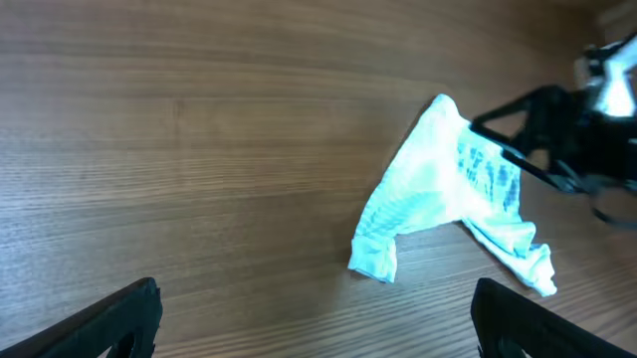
Should the TCP slide left or right to align with the cloth at (450, 182)? Tell me briefly. Looks like right.
how far till the fingertips are even with the cloth at (450, 182)
Report lengths in centimeters. Tell me briefly. 31 centimeters more.
